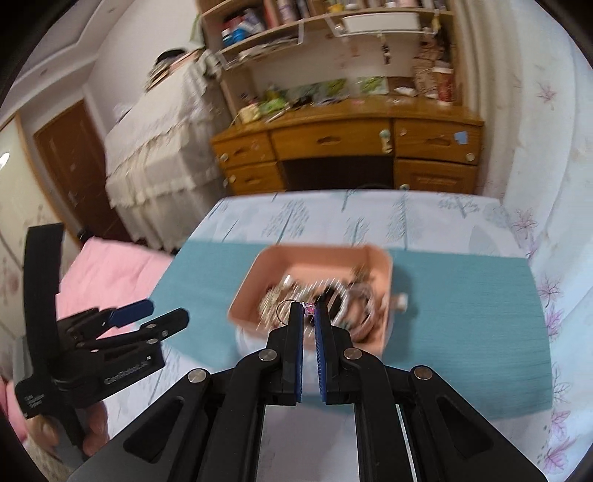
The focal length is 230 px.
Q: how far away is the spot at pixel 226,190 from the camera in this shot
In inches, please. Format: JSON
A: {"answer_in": 48.1}
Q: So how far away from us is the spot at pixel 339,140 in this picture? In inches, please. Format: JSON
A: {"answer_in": 31.0}
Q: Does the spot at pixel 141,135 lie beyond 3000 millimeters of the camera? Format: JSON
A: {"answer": false}
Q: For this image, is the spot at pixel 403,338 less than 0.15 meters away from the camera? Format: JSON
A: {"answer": false}
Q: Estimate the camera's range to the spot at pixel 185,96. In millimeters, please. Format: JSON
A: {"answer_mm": 865}
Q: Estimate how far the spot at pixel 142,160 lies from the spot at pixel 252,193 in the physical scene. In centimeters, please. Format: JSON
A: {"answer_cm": 85.0}
